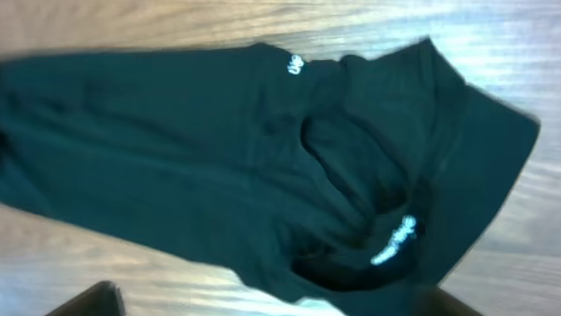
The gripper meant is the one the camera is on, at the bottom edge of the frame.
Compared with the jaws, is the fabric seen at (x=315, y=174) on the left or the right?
right
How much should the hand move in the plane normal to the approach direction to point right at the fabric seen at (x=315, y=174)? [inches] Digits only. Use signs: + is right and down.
(1.8, 3.9)
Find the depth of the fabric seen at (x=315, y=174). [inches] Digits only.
14.8
